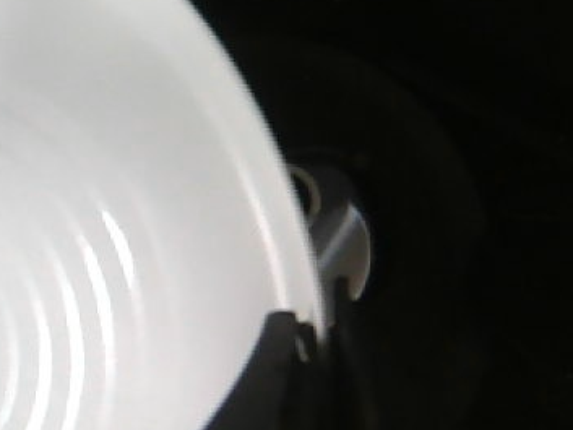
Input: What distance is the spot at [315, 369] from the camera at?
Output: 9.8 centimeters
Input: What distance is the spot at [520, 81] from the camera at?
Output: 18.9 centimeters
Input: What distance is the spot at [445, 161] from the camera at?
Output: 19.4 centimeters
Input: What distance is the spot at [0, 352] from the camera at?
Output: 13.5 centimeters
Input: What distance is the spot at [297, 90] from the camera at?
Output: 20.5 centimeters
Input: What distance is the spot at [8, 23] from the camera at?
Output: 12.8 centimeters
